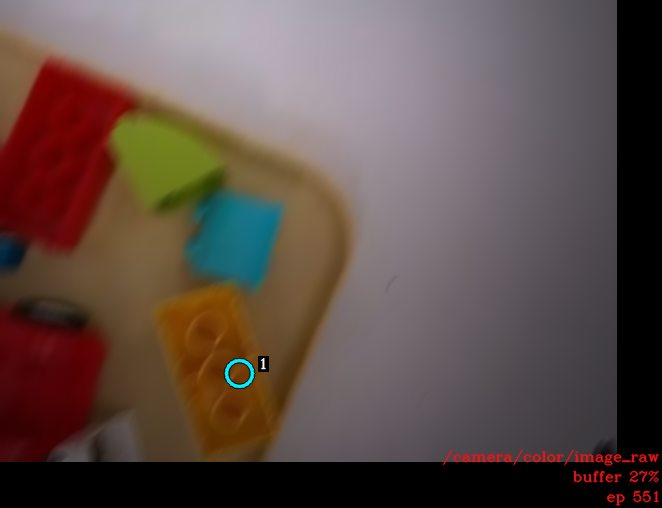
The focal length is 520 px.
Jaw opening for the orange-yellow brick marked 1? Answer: about 3.3 centimetres
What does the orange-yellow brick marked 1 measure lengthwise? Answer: about 6.5 centimetres
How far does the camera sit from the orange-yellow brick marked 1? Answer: about 20.9 centimetres
